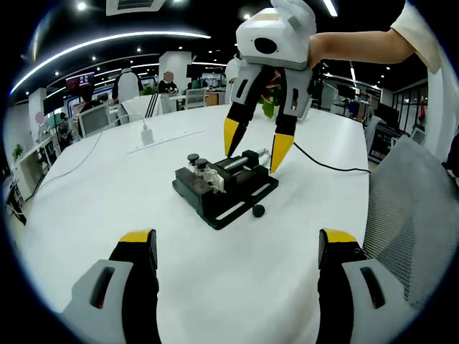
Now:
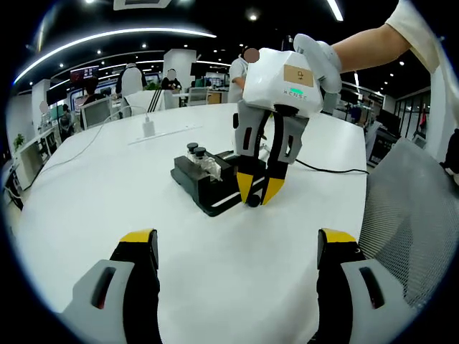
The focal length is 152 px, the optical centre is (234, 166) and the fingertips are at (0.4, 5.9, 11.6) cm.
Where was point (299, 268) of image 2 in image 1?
[300, 270]
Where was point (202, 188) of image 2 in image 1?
[206, 202]
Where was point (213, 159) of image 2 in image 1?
[215, 171]
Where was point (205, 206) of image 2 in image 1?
[210, 219]
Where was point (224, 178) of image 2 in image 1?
[228, 189]
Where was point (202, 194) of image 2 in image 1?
[206, 207]
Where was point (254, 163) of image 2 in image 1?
[256, 171]
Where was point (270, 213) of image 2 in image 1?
[273, 218]
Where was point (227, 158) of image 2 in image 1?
[229, 168]
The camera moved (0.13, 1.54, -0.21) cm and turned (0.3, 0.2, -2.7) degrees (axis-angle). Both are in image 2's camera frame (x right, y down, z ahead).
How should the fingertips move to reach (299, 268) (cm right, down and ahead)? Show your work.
In image 1: (300, 270)
Lens distortion: too large to triangulate
Depth ≈ 12.6 cm
Right of the camera ≈ 6.9 cm
Down from the camera ≈ 10.9 cm
Offset = (right, down, depth) − fingertips = (6.9, 10.9, 12.6) − (0.4, 5.9, 11.6) = (6.5, 5.0, 1.0) cm
Between the fingers? no
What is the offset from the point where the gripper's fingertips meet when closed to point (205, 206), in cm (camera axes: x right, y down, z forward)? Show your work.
In image 1: (210, 219)
Lens distortion: small
With the camera's turn undone = (210, 219) rotated by (-0.3, -0.2, 2.7) degrees = (207, 219)
Shift in y = 219 − 206 = 13 px
Pixels from centre = 219 − 166 = 53 px
Depth = (focal length × move down − pixels from centre × move ahead) / shift = (152 × 1.54 − 53 × (-0.21)) / 13 = (234.08 − (-11.13)) / 13 = 245.21 / 13 = 18.9 cm
Right of the camera ≈ -3.8 cm
Down from the camera ≈ 5.1 cm
Offset = (right, down, depth) − fingertips = (-3.8, 5.1, 18.9) − (0.4, 5.9, 11.6) = (-4.2, -0.8, 7.3) cm
Between the fingers? no
